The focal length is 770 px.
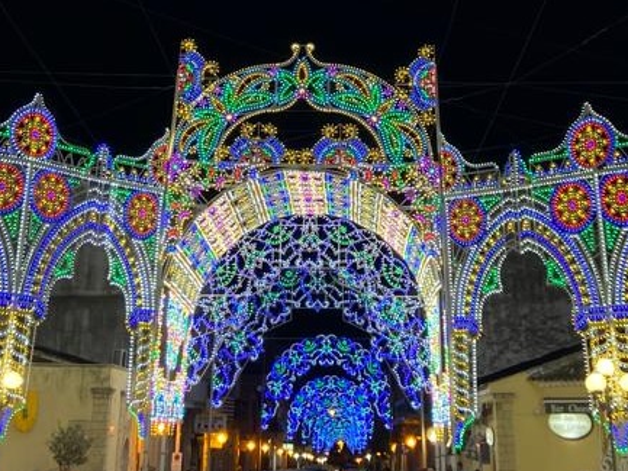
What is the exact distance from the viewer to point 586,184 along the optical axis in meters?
17.7

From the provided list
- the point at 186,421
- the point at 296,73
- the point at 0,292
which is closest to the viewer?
the point at 0,292

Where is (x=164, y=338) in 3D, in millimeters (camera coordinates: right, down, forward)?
(-3883, 2673, 20088)

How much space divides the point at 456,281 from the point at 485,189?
7.76ft

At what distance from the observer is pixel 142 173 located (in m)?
20.2

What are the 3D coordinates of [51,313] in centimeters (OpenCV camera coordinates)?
(-995, 297, 2927)

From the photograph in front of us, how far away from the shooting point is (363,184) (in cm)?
1981

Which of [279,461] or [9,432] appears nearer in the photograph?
[9,432]

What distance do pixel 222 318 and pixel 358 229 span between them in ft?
16.0

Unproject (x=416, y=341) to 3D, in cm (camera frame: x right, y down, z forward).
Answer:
(298, 306, 2246)

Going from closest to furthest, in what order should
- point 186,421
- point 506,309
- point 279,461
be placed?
point 506,309 → point 186,421 → point 279,461

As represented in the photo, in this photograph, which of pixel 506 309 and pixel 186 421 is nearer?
pixel 506 309

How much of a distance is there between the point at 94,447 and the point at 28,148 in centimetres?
790

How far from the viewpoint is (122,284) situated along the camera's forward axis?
1882 cm

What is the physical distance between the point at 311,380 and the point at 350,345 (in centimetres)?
2112

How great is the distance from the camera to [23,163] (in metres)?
17.3

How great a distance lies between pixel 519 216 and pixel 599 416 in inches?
192

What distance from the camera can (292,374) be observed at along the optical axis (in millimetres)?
32827

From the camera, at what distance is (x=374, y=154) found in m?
20.0

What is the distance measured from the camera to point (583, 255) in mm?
17536

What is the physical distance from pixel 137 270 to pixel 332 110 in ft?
20.9

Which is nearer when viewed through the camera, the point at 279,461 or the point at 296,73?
the point at 296,73

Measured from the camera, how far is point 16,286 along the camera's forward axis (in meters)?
16.9
